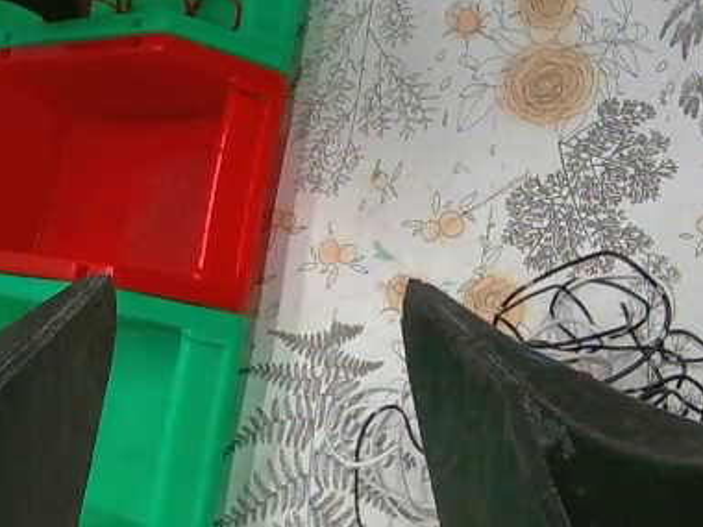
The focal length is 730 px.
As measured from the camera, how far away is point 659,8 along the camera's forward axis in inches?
12.90

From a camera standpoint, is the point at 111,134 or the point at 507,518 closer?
the point at 507,518

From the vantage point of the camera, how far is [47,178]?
1.406 feet

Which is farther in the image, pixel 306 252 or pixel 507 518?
pixel 306 252

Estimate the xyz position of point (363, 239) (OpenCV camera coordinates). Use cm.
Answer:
(0.5, -1.2, 35.5)

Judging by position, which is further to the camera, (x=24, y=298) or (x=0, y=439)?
(x=24, y=298)

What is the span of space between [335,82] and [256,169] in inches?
2.77

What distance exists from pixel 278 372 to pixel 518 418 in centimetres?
27.7

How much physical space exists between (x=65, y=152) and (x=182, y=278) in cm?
16.9

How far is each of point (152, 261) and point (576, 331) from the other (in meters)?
0.219

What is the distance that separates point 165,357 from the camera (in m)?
0.380

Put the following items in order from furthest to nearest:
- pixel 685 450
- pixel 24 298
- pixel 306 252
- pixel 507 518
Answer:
pixel 306 252
pixel 24 298
pixel 507 518
pixel 685 450

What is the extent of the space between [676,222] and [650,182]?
2.0 centimetres

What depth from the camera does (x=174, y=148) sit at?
404 mm

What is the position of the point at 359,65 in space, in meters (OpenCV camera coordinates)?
(0.004, -0.103, 0.375)

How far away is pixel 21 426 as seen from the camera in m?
0.091

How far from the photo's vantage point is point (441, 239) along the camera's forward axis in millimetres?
342

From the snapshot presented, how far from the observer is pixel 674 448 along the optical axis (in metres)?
0.071

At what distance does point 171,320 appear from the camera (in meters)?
0.320

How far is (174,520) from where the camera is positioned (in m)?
0.317

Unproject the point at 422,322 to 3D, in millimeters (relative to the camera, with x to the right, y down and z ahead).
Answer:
(13, 11, 135)

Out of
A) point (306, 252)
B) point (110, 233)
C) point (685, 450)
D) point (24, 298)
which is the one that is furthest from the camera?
point (110, 233)

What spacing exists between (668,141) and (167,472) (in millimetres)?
256
